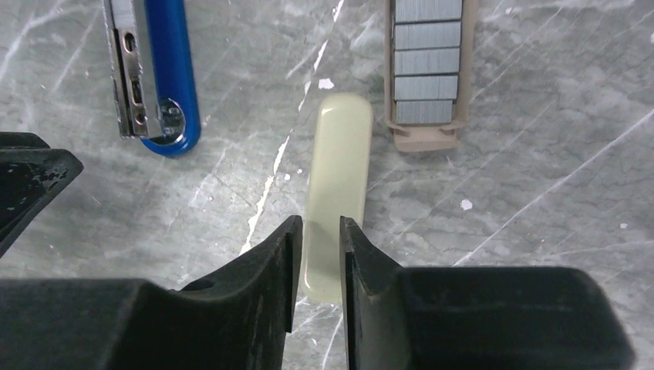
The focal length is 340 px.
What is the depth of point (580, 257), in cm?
21.2
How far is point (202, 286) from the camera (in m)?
0.073
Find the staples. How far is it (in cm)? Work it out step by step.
Position in the image: (428, 62)
Opposite edges: (394, 63), (459, 60)
Apparent span = sqrt((459 - 394)^2 + (63 - 60)^2) = 65 px
Actual span: about 3.5 cm
Distance from the camera = focal length * actual span / apparent span = 340 * 3.5 / 65 = 18.3 cm
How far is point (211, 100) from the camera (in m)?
0.198
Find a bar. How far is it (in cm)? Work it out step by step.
Position in the image: (335, 177)
Opposite edges: (324, 302), (348, 93)
Apparent span = sqrt((348 - 324)^2 + (302 - 93)^2) = 210 px
Actual span: about 10.3 cm
Distance from the camera = focal length * actual span / apparent span = 340 * 10.3 / 210 = 16.7 cm
